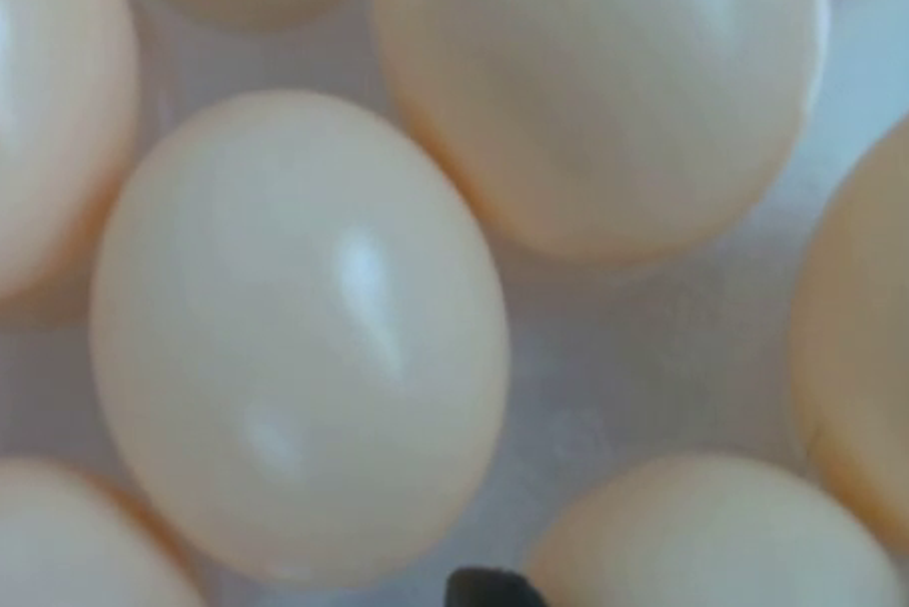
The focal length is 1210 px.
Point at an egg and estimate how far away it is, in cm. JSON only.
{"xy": [609, 75], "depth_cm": 11.0}
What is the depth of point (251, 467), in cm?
11.4
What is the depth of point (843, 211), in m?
0.119
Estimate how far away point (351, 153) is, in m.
0.118
